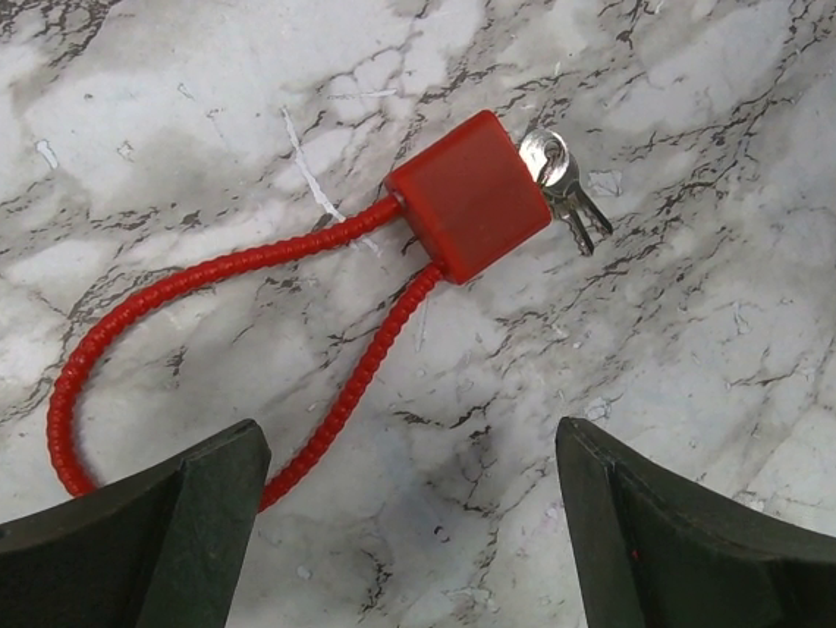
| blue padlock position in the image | Not in this picture |
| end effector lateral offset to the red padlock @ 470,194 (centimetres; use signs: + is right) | 1.5 |
